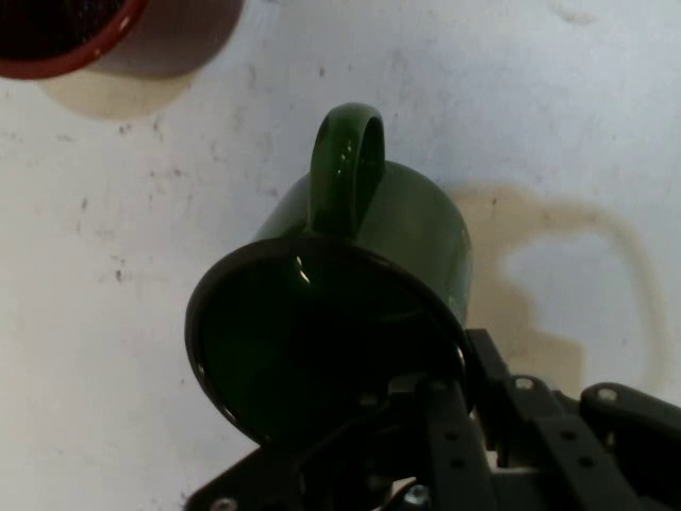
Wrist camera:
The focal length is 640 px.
1. What's the camera depth reading for pixel x=264, y=419?
A) 0.477 metres B) 0.130 metres C) 0.310 metres D) 0.201 metres
D)
2. What's the camera depth reading for pixel x=169, y=466?
A) 1.086 metres B) 0.728 metres C) 0.327 metres D) 0.488 metres
C)
3. What's the camera depth reading for pixel x=627, y=322?
A) 0.137 metres B) 0.531 metres C) 0.270 metres D) 0.070 metres
C)
4. What's the camera depth reading for pixel x=115, y=328?
A) 0.318 metres B) 0.214 metres
A)
